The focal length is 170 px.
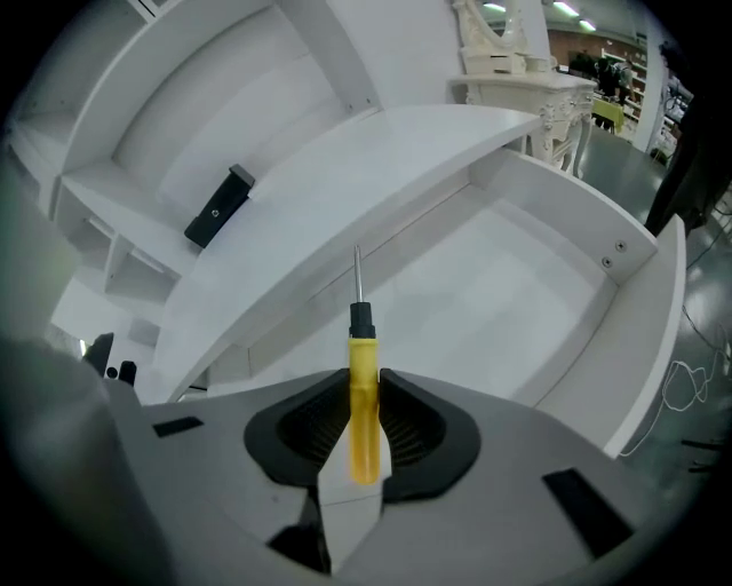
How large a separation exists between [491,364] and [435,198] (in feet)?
0.81

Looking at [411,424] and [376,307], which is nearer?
[411,424]

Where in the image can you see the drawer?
[641, 333]

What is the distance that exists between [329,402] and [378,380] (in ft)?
0.12

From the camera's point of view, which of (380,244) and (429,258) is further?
(380,244)

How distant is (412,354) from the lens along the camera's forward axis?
0.18m

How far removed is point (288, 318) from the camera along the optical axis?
0.896 feet

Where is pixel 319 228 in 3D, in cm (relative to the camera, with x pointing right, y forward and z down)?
(-3.6, 12.5, -4.7)

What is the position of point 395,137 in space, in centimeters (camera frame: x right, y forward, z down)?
(3.4, 16.5, -18.0)

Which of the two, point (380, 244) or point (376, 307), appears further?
point (380, 244)

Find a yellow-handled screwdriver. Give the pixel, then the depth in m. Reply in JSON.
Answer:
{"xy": [363, 390], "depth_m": 0.100}

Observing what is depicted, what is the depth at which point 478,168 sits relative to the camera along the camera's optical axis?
0.22 metres

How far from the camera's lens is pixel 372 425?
9.7 centimetres

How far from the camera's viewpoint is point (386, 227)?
243 millimetres

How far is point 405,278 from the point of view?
0.736 ft

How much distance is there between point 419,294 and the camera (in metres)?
0.21

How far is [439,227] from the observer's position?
238 millimetres

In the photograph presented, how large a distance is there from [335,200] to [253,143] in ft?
1.80

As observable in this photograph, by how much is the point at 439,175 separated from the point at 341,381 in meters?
0.16
